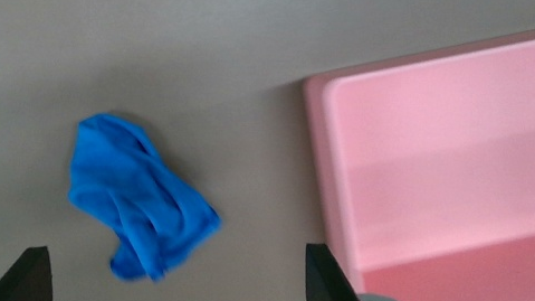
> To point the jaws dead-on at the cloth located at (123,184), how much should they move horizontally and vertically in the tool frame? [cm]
left by 6.7cm, down by 5.3cm
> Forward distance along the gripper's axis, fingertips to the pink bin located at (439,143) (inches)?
10.7in
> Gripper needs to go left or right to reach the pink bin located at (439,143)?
right
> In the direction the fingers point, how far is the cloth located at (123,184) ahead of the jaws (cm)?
24.5cm
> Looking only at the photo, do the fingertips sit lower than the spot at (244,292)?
no
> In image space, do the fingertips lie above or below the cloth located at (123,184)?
below
